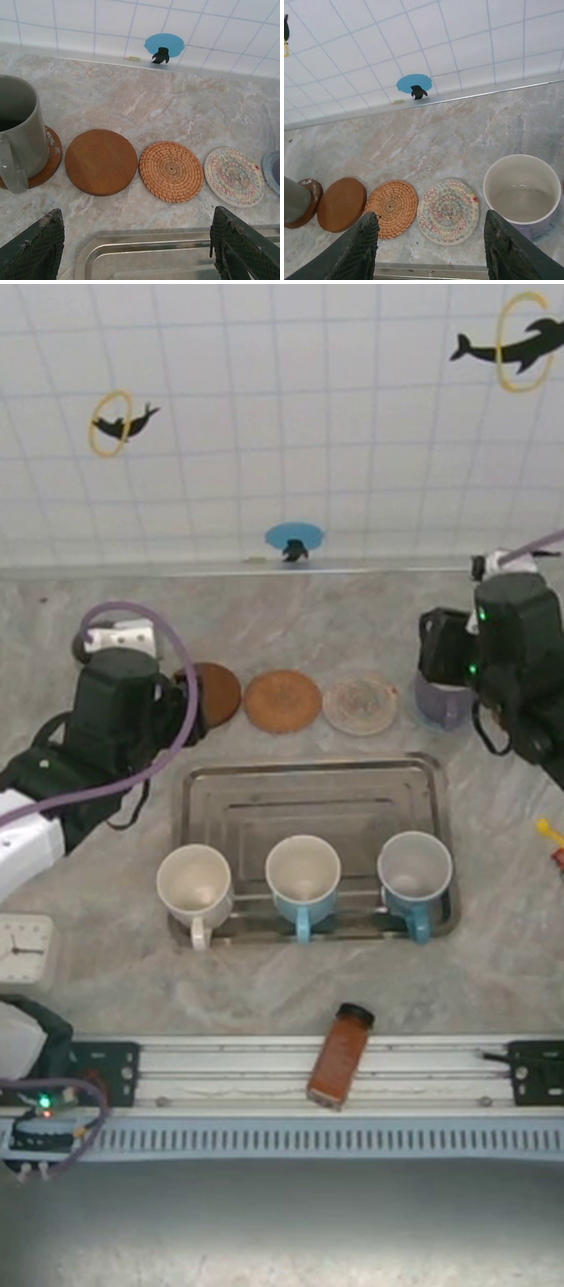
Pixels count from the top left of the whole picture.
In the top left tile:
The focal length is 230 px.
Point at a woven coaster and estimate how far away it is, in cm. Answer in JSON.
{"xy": [171, 170], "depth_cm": 36.4}
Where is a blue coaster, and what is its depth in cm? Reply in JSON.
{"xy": [269, 166], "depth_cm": 40.8}
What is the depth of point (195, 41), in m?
0.505
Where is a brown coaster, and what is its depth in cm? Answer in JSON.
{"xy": [49, 169], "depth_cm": 32.1}
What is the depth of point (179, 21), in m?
0.464
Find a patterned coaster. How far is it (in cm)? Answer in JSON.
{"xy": [234, 176], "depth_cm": 37.9}
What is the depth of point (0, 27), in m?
0.457
